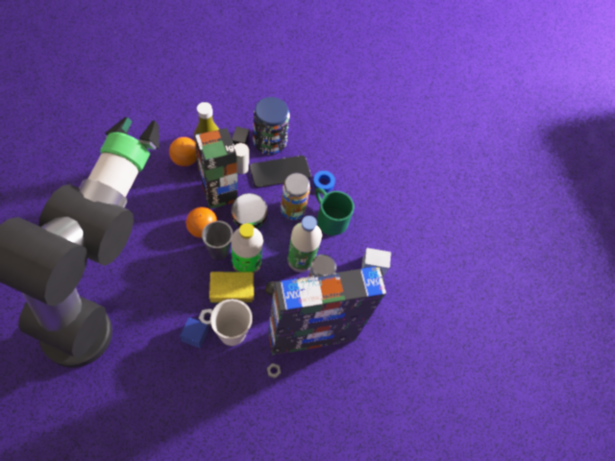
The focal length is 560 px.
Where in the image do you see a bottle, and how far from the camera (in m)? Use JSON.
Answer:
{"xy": [246, 249], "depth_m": 1.184}

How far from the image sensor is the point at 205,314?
4.067 feet

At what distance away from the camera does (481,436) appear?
1.189 metres

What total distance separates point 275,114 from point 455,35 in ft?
2.324

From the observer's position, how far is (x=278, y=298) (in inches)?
37.55

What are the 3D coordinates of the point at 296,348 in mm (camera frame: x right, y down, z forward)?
(-24, 251, 1205)

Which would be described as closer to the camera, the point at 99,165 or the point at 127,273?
the point at 99,165

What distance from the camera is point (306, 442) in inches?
45.27

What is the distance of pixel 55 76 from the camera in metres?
1.491

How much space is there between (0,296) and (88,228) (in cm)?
43.3

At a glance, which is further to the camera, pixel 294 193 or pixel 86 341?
pixel 294 193

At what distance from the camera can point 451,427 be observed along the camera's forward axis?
1191 millimetres

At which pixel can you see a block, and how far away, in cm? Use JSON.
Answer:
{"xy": [240, 135], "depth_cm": 142.9}

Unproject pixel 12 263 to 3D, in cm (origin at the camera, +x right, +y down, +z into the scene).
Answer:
(-45.2, 5.1, 86.6)

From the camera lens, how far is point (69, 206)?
3.127 feet

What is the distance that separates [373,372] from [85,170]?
83.5 centimetres

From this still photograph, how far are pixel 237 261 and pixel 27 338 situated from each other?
46.7 cm

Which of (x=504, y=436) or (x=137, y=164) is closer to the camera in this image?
(x=137, y=164)

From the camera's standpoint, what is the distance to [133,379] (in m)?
1.170

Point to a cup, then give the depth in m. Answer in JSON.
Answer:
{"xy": [232, 321], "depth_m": 1.242}
